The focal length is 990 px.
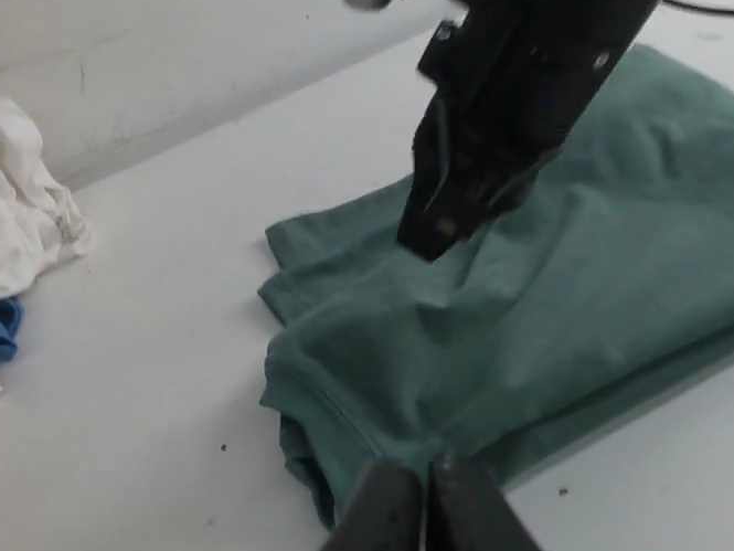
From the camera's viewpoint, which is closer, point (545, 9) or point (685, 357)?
point (545, 9)

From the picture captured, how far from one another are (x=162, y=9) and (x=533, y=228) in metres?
0.319

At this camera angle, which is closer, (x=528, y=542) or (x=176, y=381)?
(x=528, y=542)

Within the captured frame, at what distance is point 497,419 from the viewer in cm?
44.1

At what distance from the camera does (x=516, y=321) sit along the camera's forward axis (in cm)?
48.5

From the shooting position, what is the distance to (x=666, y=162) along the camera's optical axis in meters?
0.555

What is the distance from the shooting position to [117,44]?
689mm

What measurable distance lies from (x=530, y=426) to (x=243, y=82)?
0.407 m

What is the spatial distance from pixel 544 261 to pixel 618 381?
8.2cm

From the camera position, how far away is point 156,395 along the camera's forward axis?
560 mm

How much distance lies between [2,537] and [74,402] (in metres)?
0.090

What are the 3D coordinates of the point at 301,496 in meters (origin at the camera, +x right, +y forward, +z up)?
(-0.031, 0.480, -0.106)

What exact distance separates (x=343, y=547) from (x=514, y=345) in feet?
1.263

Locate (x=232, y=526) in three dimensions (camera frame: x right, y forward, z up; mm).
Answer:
(-64, 476, -119)

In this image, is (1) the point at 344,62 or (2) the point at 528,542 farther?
(1) the point at 344,62

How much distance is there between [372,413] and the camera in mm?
477

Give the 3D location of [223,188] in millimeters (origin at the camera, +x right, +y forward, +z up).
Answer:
(-102, 713, 62)

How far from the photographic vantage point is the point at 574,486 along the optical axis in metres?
0.450

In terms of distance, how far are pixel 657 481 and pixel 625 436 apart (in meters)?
0.030

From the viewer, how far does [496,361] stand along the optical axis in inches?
18.24

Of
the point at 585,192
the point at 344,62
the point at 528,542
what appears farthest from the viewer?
the point at 344,62

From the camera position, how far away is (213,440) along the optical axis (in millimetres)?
523

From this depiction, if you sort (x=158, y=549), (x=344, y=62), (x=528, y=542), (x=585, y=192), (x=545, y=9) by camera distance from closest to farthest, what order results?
(x=528, y=542) < (x=545, y=9) < (x=158, y=549) < (x=585, y=192) < (x=344, y=62)
